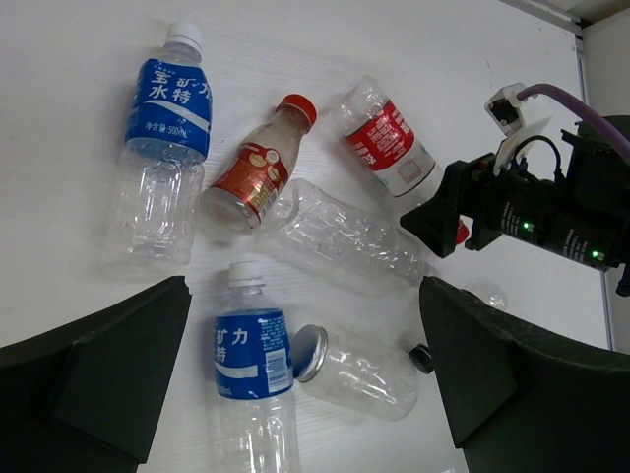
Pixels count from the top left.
The depth of the spot at pixel (578, 352) is 7.3 centimetres.
From where the picture was taken, the spot at pixel (142, 405) is about 11.2 centimetres away.
The spot at pixel (337, 110) is at a depth of 43.3 centimetres.
Seen from the camera, of the spot at pixel (541, 375) and the spot at pixel (538, 282) the further one is the spot at pixel (538, 282).
From where the picture was taken, the spot at pixel (596, 297) is about 67.8 centimetres away.
